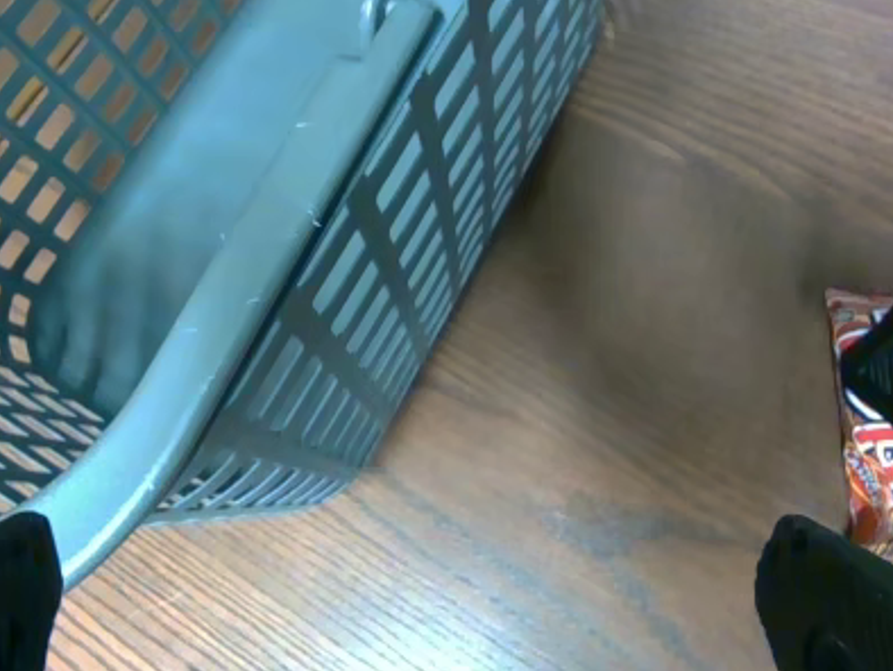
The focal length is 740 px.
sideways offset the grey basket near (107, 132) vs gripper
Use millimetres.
left: 178 millimetres
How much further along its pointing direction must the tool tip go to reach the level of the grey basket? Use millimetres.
369 millimetres
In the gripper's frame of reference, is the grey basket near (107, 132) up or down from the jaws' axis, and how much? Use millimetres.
down: 34 millimetres
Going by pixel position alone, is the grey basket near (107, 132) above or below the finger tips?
above
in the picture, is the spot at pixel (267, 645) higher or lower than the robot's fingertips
lower
